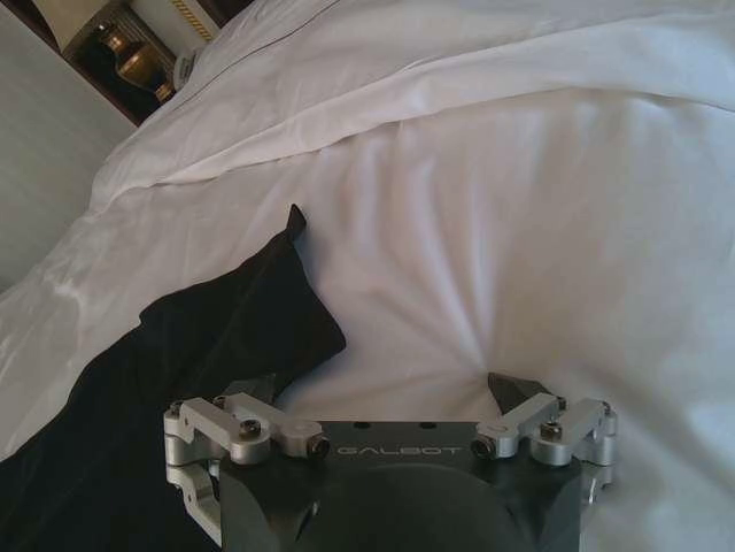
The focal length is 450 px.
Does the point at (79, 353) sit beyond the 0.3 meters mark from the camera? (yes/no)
yes

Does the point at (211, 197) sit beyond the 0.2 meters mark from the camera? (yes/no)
yes

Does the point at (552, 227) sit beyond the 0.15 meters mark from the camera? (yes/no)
yes

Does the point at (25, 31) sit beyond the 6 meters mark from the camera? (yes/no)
no

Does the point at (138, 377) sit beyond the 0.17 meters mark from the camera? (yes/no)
yes

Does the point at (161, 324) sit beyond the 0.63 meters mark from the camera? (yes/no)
no

